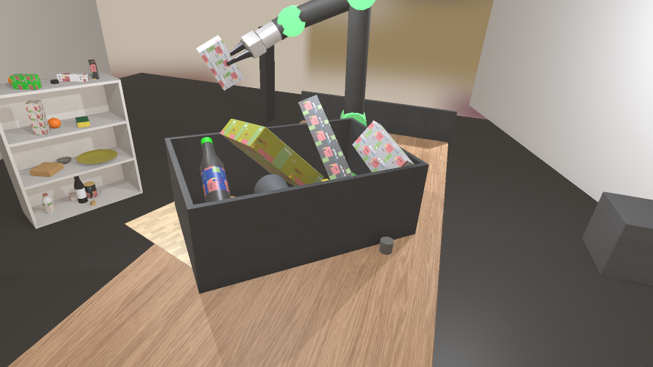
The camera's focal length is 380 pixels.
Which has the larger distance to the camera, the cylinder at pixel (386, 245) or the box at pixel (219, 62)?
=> the box
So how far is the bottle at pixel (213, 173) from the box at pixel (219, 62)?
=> 58.1 cm
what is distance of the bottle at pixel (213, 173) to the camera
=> 94.4 cm
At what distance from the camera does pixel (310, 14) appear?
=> 132.7 cm
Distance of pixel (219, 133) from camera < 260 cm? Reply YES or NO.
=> YES
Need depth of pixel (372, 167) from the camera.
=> 102.5 cm
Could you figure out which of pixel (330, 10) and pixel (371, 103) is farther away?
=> pixel (371, 103)
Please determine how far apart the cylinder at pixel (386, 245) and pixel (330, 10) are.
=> 82.2 cm
